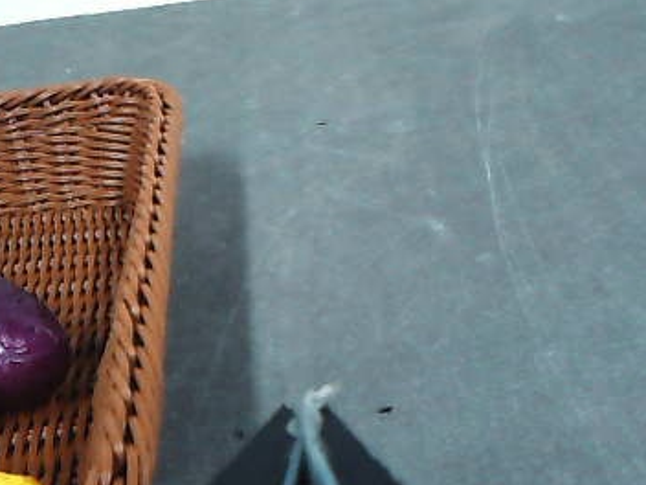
The photo places point <485, 423> at a depth of 285 millimeters.
The photo places point <178, 41> at a depth of 635 millimeters.
The photo places point <32, 219> at a depth of 407 millimeters.
The photo places point <591, 278> at a depth of 346 millimeters.
The photo places point <520, 252> at a depth of 366 millimeters.
The photo places point <156, 37> at a depth of 648 millimeters.
The distance between the lens and point <545, 114> is 470 millimeters.
As the crow flies, point <156, 37> to point <545, 114> is 323 millimeters.
